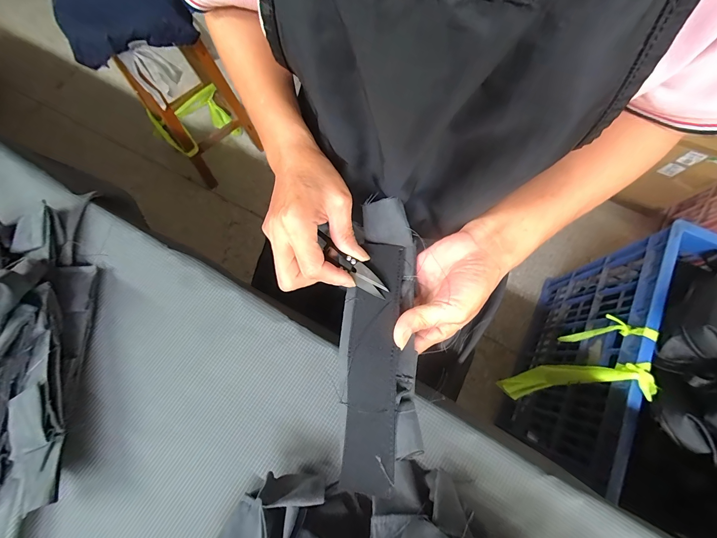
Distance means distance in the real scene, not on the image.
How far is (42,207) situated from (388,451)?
453mm

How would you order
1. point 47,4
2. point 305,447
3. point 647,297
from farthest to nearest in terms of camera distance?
point 47,4, point 647,297, point 305,447

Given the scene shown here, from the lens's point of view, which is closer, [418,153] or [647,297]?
[418,153]

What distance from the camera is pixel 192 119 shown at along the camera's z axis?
131.3cm

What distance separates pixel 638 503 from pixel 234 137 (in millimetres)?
1644

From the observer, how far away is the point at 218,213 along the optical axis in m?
1.336

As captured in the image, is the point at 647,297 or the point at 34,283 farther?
the point at 647,297

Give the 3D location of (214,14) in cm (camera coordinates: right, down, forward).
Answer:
(-12.9, -22.9, 27.1)

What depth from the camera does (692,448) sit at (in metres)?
0.535

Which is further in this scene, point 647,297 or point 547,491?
point 647,297

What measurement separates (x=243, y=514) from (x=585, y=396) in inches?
31.95

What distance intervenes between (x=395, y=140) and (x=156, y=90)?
0.949m

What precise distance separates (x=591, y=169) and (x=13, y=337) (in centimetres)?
52.8

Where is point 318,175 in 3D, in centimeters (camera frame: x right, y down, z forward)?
(-3.0, -7.0, 22.7)

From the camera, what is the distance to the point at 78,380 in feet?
1.001

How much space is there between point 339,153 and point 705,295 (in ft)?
2.526

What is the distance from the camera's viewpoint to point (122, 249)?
0.350 metres

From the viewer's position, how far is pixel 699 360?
0.571m

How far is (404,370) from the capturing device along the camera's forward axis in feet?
0.740

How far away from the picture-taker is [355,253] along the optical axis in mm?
249

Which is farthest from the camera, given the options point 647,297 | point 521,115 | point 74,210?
point 647,297

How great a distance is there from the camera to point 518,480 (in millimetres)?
284

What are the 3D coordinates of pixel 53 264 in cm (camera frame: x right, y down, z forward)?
(-33.7, -0.5, 33.3)
